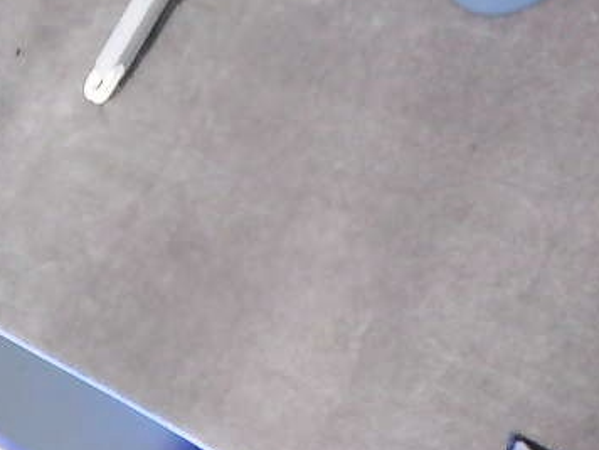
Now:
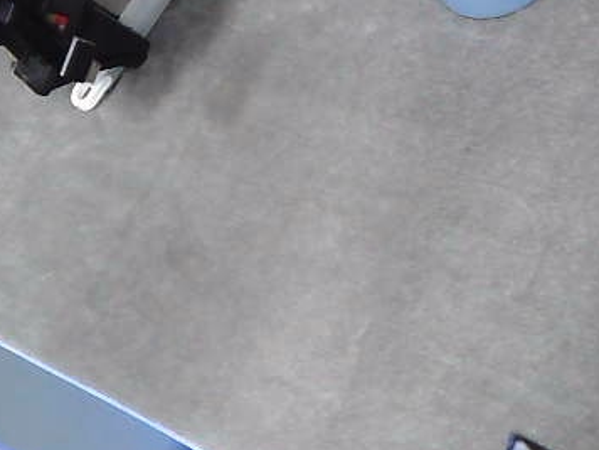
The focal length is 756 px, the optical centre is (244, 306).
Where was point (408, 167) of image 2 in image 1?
[413, 164]
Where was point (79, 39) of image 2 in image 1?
moved
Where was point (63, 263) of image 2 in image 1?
[64, 253]
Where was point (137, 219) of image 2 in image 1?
[139, 211]
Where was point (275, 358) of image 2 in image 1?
[276, 352]
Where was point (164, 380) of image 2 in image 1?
[164, 372]
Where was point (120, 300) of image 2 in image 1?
[121, 292]
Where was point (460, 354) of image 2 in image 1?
[461, 352]
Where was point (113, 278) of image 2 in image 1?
[115, 269]
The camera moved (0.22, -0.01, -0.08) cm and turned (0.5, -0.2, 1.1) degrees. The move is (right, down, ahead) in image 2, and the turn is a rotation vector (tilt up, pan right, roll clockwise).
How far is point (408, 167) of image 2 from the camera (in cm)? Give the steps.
Match in image 1: (413, 164)
Lens distortion: small
Corrected for the turn = (413, 164) rotated by (-0.5, 0.2, -1.1) degrees = (413, 167)
Parallax in x = 413 - 408 = 5 px, too small to triangulate
Depth by eye ≈ 33.8 cm
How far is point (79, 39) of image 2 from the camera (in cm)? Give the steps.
Match in image 1: it moved, so can't triangulate
Depth by eye ≈ 36.0 cm
